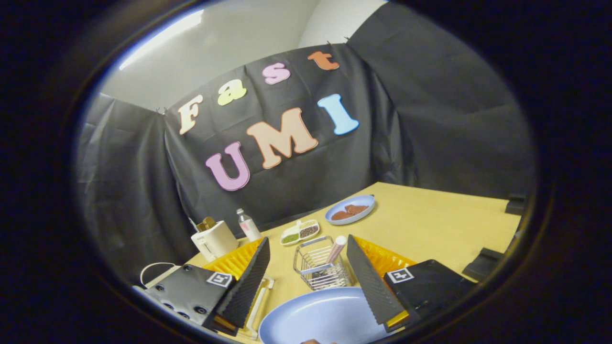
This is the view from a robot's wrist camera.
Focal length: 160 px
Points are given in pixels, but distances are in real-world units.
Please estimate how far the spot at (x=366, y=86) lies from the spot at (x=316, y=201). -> 89.1 cm
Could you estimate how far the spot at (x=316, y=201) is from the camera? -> 92.7 cm
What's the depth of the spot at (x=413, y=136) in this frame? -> 77.3 cm
